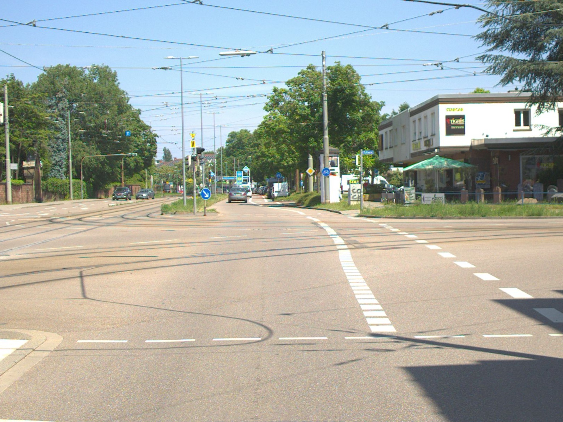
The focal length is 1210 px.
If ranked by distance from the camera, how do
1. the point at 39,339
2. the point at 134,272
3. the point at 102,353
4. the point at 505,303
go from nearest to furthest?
the point at 102,353, the point at 39,339, the point at 505,303, the point at 134,272

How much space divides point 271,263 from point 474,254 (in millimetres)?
4560

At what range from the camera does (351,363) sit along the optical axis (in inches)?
416

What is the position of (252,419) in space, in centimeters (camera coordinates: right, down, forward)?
(-19, 139, 809)

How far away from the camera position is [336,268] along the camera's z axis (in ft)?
71.2

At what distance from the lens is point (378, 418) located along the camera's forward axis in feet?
26.4

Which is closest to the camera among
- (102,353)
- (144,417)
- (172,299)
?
(144,417)

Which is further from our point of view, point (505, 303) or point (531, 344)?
point (505, 303)

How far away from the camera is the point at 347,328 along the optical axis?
12.8m

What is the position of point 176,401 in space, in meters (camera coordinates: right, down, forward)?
(-0.76, 1.37, 8.73)

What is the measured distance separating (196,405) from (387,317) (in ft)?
18.3

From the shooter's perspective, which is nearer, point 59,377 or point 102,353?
point 59,377

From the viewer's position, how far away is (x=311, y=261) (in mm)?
23742

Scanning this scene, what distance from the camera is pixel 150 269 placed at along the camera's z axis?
21933 mm

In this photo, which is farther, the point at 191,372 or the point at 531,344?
the point at 531,344

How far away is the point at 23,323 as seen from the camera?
13.6 metres

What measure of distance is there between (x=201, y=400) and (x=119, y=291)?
8.79 meters

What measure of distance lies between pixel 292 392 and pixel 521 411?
1.75 metres

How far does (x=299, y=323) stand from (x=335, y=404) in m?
5.04

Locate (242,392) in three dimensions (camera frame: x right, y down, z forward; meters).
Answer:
(-0.29, 1.35, 9.02)

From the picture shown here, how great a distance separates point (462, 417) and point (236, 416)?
1.52 m

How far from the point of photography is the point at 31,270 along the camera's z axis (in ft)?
72.2

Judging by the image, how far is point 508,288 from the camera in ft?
56.7
